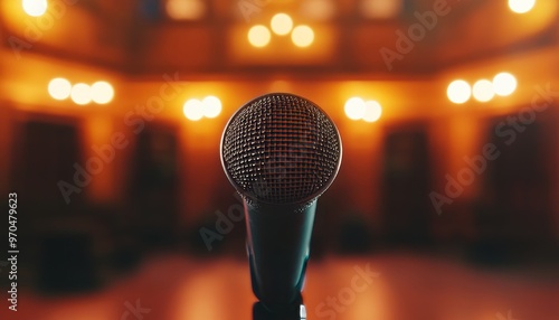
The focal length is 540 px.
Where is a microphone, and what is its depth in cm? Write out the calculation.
Location: (281, 187)
Endpoints: (276, 308), (283, 93)
Size in pixels = √((283 - 276)² + (308 - 93)²) = 215 px
True size ≈ 4.8 cm
Distance = focal length · true size / size in pixels = 540 · 4.8 / 215 = 12.1 cm
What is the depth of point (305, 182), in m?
0.12
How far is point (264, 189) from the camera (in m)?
0.12
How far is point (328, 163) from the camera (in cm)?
12.1
